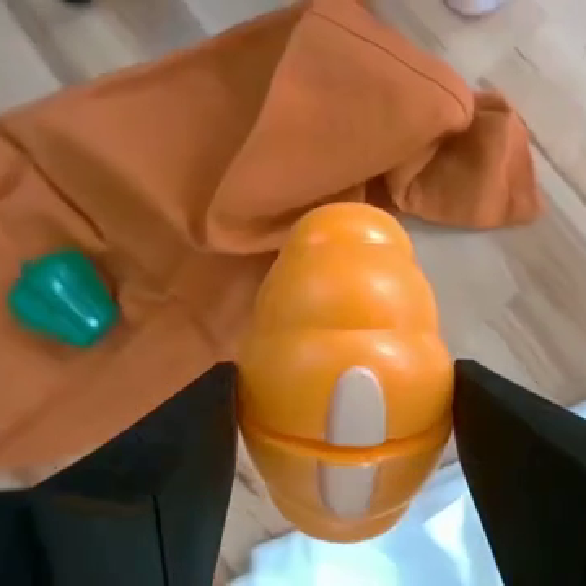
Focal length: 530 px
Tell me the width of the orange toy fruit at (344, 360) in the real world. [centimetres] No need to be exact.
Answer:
4
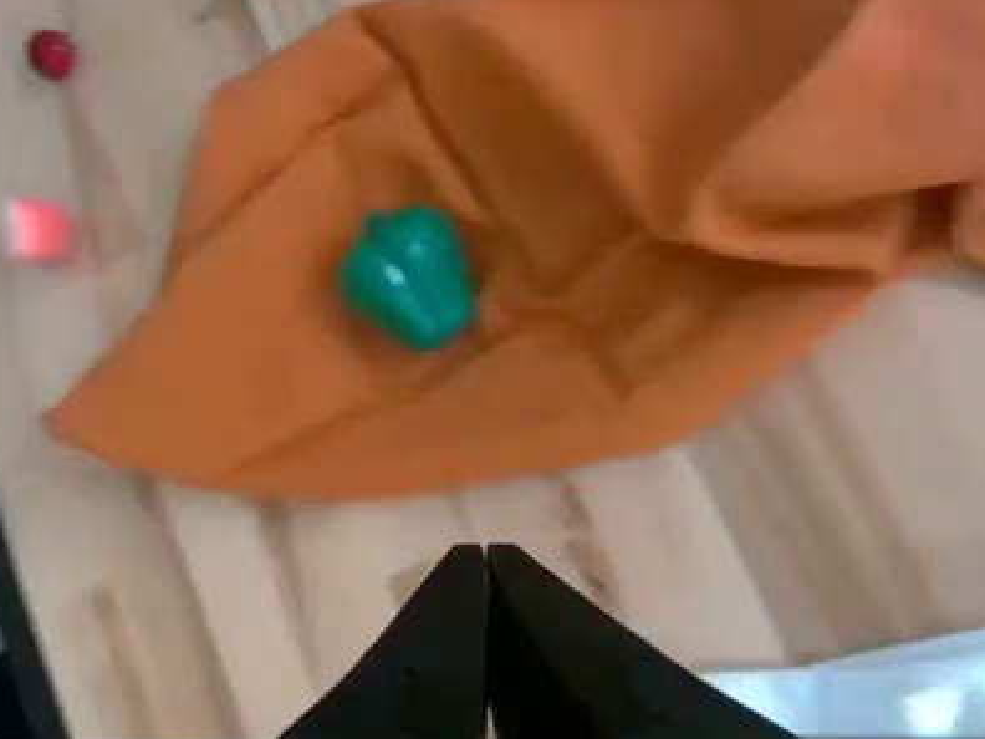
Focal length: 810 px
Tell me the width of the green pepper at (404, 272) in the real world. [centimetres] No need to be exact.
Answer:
5
